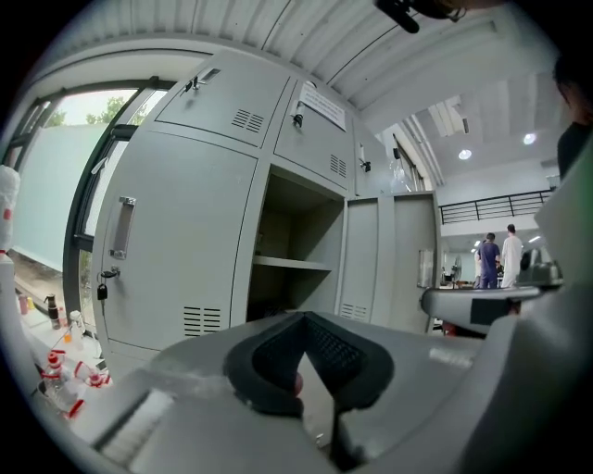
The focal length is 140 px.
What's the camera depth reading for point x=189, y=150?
Looks like 20.3 cm.
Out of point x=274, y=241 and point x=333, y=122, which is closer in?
The nearer one is point x=333, y=122.
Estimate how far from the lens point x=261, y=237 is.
Estimated at 64.7 cm.
